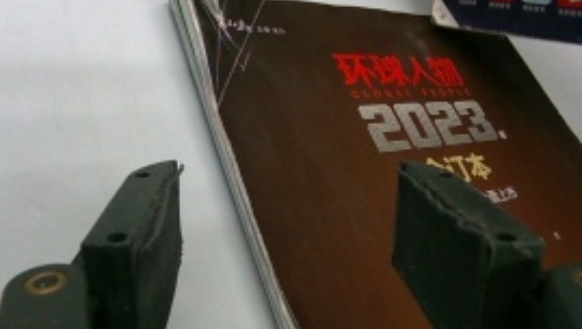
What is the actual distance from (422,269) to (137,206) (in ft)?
0.179

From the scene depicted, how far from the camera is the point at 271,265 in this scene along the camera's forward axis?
14.1 cm

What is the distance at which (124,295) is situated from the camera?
0.218 feet

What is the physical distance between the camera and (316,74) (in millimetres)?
197

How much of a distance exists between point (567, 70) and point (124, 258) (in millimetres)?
336

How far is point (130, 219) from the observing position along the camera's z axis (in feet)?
0.241

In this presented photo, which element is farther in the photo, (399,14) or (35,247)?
(399,14)

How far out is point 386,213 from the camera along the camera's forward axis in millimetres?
177

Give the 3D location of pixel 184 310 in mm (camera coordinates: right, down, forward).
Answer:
(-30, 41, 128)

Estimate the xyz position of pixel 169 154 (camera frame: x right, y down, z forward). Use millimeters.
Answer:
(-40, -3, 151)

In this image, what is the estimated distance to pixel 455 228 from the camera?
0.267 ft

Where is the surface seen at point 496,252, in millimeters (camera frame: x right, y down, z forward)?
(30, 13, 71)

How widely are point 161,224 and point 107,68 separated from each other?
3.80 inches

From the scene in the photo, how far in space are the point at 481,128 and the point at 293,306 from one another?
0.143m

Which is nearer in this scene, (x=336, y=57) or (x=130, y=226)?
(x=130, y=226)

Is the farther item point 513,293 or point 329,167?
point 329,167

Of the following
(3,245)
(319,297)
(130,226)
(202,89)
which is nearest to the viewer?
(130,226)

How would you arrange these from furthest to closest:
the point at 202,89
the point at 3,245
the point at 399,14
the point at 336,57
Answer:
the point at 399,14 → the point at 336,57 → the point at 202,89 → the point at 3,245

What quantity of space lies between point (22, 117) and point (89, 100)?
2.1cm

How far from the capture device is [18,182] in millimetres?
124

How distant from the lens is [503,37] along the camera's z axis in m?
0.295

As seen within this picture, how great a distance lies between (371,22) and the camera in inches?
9.24

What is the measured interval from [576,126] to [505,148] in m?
0.084
